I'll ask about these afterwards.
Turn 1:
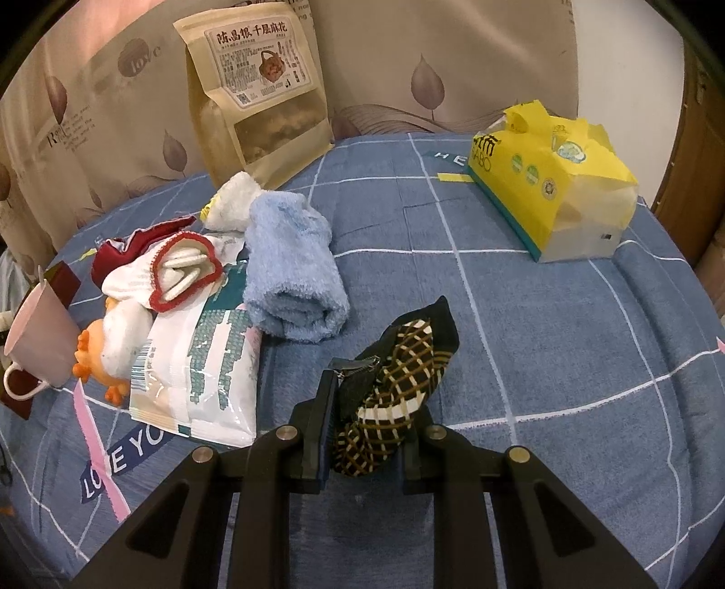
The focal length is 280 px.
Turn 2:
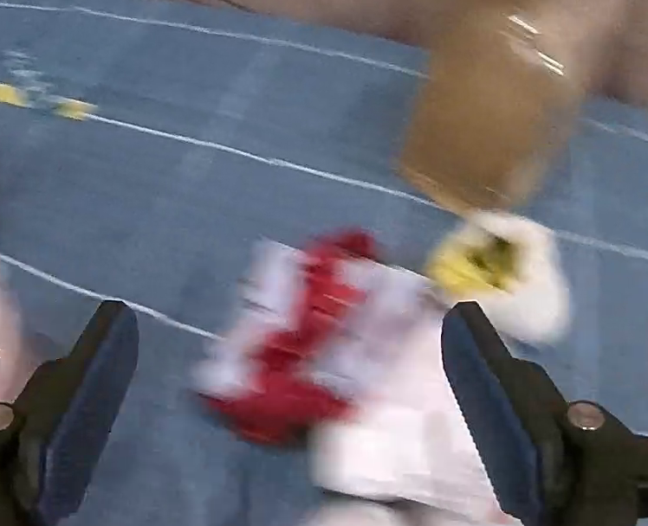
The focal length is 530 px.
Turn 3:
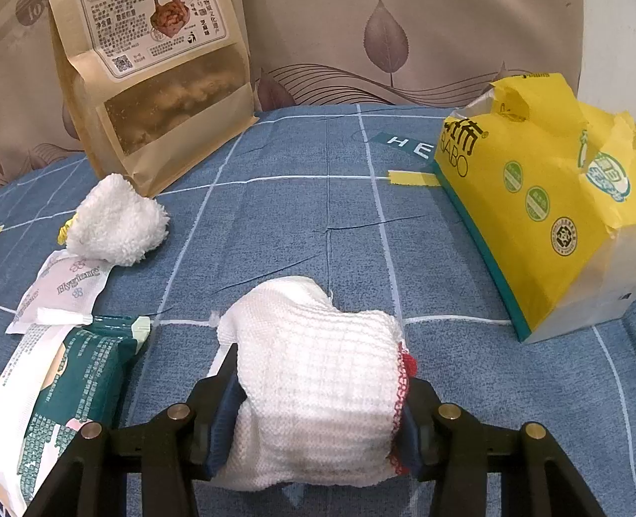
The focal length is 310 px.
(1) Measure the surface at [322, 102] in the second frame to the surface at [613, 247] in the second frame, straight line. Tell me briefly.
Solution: Somewhere around 22.3 cm.
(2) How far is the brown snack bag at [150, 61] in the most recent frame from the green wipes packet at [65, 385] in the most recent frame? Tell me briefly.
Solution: I get 23.1 cm.
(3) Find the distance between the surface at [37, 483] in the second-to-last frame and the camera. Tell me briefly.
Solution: It's about 6.3 cm away.
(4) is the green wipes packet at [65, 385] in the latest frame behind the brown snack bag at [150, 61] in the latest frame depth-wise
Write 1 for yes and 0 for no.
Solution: 0
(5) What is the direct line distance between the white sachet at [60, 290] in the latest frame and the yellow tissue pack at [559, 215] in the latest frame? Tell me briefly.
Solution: They're about 26.8 cm apart.
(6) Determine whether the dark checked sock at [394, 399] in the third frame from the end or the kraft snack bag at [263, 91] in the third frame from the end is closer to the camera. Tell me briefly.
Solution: That's the dark checked sock.
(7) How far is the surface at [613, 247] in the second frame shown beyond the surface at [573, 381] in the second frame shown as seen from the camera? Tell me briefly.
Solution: By about 5.1 cm.
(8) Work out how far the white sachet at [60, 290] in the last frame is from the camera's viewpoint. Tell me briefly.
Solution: I'd estimate 14.4 cm.
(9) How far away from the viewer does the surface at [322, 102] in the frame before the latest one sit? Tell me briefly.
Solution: 36.5 cm from the camera.
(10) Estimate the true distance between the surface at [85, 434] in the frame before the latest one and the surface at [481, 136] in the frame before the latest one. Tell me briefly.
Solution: roughly 24.4 cm
